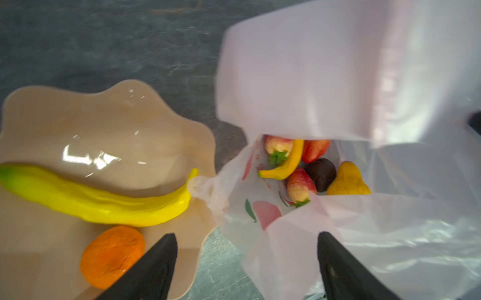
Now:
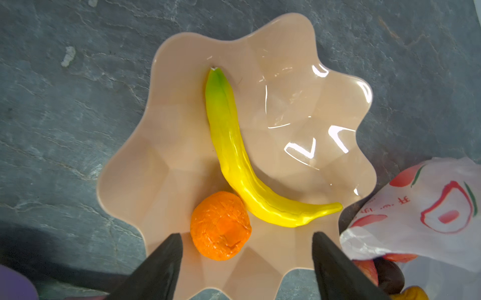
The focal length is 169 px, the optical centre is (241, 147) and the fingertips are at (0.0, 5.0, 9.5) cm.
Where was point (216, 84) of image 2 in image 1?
[5, 178]
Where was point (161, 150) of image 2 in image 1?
[18, 248]
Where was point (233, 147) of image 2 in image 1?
[72, 202]
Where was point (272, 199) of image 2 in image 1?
[152, 205]
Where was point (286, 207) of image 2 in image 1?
[168, 200]
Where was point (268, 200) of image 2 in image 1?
[147, 208]
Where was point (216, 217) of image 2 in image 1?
[92, 257]
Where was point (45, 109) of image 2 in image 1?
out of view
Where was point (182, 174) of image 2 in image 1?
[61, 246]
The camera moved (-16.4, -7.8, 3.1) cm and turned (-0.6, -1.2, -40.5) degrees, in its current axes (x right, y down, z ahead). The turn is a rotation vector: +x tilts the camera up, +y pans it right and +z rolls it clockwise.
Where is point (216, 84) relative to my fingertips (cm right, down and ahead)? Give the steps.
Same point in image 1: (5, 178)
Lens distortion: small
Corrected for the turn = (5, 178) rotated by (0.6, 1.2, 40.5) degrees = (50, 20)
Parallax in x = 50 - 216 = -166 px
Pixels from centre = 50 - 241 = -191 px
Depth = (focal length * move right - pixels from centre * move ahead) / parallax = (169 * (-16.4) - (-191) * 3.1) / (-166) = (-2771.6 - (-592.1)) / (-166) = -2179.5 / (-166) = 13.1 cm
Right of the camera ≈ -1.9 cm
Down from the camera ≈ -4.6 cm
From the fingertips = (right, down, depth) - fingertips = (-1.9, -4.6, 13.1) - (0.0, 5.0, 9.5) = (-1.9, -9.6, 3.6) cm
Between the fingers? no
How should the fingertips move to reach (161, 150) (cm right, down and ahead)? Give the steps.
Same point in image 1: (18, 248)
Lens distortion: small
Corrected for the turn = (18, 248) rotated by (0.6, 1.2, 40.5) degrees = (17, 81)
Parallax in x = 17 - 161 = -144 px
Pixels from centre = 17 - 241 = -224 px
Depth = (focal length * move right - pixels from centre * move ahead) / parallax = (169 * (-16.4) - (-224) * 3.1) / (-144) = (-2771.6 - (-694.4)) / (-144) = -2077.2 / (-144) = 14.4 cm
Right of the camera = (x - centre x) * depth / focal length = (161 - 241) * 14.4 / 169 = -6.8 cm
Down from the camera = (y - centre y) * depth / focal length = (150 - 147) * 14.4 / 169 = 0.3 cm
From the fingertips = (right, down, depth) - fingertips = (-6.8, 0.3, 14.4) - (0.0, 5.0, 9.5) = (-6.8, -4.7, 4.9) cm
Between the fingers? no
